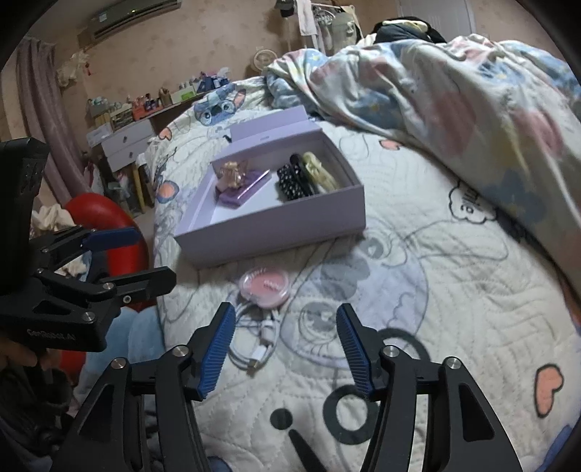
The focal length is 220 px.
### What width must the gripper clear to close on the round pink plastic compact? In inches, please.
2.1 inches

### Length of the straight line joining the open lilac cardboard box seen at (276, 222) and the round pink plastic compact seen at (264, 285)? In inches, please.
2.6 inches

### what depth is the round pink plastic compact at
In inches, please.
9.0 inches

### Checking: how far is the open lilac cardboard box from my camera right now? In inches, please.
9.2 inches

